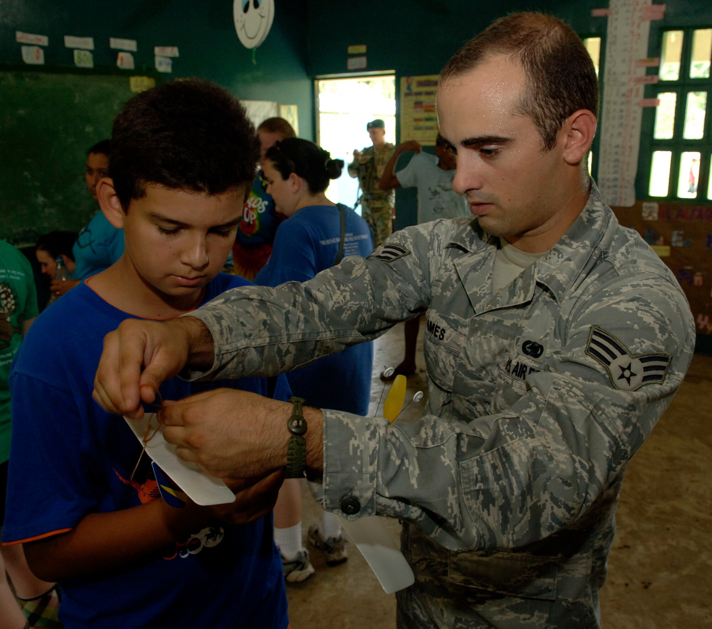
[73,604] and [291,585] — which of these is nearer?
[73,604]

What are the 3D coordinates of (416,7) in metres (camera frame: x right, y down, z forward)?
(0.66, -3.34, 6.02)

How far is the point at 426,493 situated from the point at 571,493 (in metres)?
0.18

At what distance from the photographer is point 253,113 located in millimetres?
6145

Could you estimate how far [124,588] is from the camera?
93 centimetres

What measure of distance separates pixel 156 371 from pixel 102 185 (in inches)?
18.4

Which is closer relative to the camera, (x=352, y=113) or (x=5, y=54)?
(x=5, y=54)

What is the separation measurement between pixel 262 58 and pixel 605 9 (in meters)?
3.58

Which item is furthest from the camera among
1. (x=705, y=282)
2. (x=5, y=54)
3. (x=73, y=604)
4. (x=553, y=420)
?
(x=705, y=282)

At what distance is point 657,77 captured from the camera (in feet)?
15.2

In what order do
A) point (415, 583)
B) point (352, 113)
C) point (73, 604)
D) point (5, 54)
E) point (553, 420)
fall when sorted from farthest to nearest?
point (352, 113), point (5, 54), point (415, 583), point (73, 604), point (553, 420)

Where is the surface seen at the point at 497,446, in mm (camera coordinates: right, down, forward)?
(181, 169, 705)

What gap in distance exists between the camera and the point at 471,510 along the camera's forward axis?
694 mm

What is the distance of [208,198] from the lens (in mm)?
986

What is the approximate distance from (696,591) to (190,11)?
5946 mm

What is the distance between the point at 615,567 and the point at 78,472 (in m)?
2.36

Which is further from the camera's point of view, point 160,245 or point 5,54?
point 5,54

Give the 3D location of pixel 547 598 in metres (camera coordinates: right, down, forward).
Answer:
(0.36, 0.54, 1.05)

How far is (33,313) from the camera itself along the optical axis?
2084 millimetres

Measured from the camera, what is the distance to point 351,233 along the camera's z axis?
2412 millimetres

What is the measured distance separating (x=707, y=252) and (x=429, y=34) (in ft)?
11.8

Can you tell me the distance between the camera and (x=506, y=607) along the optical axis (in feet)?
3.51

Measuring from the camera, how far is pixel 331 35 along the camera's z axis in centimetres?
673
